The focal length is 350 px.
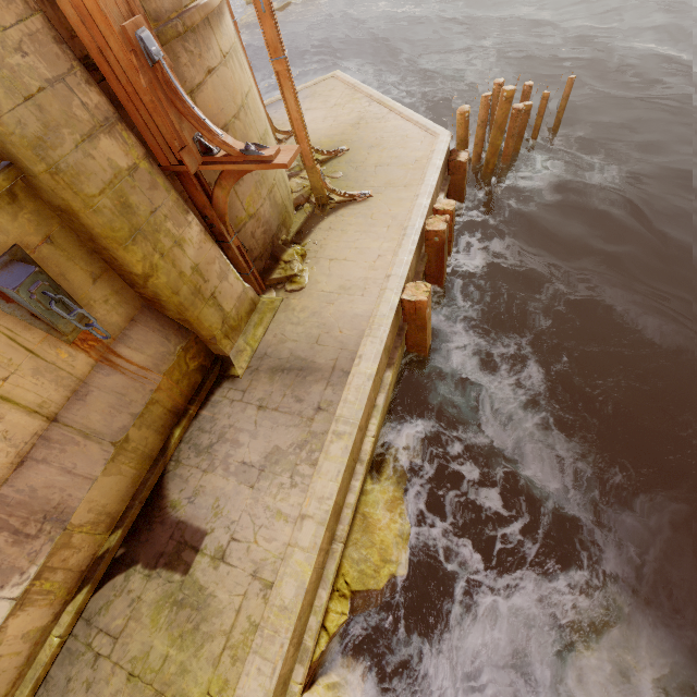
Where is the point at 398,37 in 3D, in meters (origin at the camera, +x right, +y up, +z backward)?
(2.66, 16.71, -18.73)

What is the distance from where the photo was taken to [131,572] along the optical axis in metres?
3.95

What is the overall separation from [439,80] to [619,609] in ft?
59.5

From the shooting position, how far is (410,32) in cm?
1884

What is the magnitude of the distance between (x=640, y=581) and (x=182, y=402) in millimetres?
6644

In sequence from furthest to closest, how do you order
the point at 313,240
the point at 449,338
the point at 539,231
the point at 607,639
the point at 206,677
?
1. the point at 539,231
2. the point at 449,338
3. the point at 313,240
4. the point at 607,639
5. the point at 206,677

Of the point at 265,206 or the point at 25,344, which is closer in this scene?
the point at 25,344

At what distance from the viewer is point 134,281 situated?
13.5 ft

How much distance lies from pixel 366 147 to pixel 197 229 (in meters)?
5.41

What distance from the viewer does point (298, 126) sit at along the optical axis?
19.4ft

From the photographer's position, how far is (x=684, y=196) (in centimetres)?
861

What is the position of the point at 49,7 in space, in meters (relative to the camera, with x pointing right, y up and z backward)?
(-2.62, 2.99, -3.05)

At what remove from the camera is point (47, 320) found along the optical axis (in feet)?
11.2

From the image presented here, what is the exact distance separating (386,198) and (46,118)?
5.24 metres

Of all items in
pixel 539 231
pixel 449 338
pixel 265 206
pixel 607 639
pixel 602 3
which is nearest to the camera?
pixel 607 639

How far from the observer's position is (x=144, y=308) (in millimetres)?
4500

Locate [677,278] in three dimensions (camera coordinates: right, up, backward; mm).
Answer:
(6990, 1490, -7395)

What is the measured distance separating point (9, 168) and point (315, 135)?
24.6 feet

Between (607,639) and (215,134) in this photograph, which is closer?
(215,134)

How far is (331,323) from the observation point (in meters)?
5.40

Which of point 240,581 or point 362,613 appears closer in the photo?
point 240,581

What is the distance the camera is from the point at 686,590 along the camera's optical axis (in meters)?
4.73

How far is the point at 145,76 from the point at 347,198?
4283 millimetres
